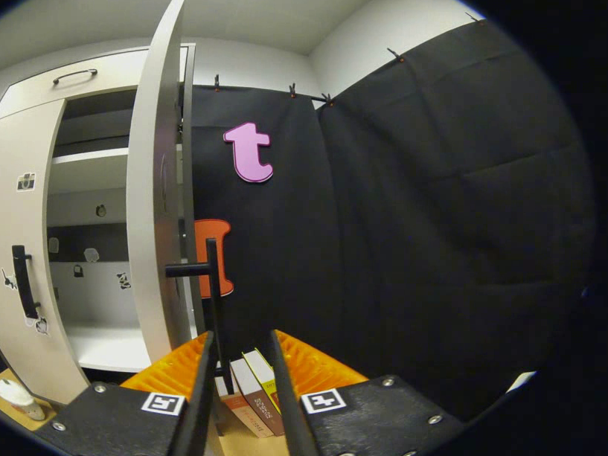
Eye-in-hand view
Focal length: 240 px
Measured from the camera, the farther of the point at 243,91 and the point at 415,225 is the point at 243,91.
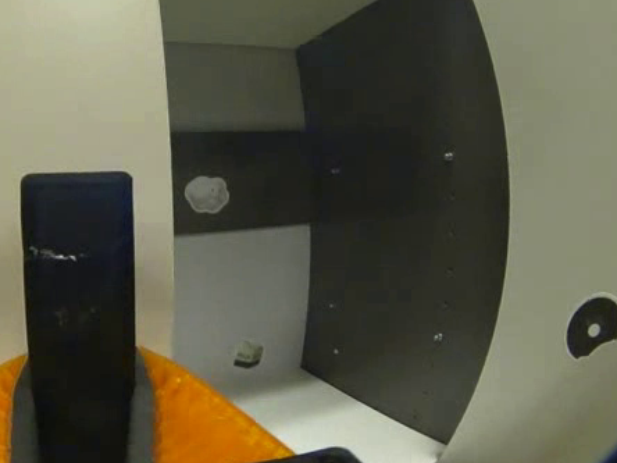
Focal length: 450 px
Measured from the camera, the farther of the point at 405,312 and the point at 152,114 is the point at 405,312.
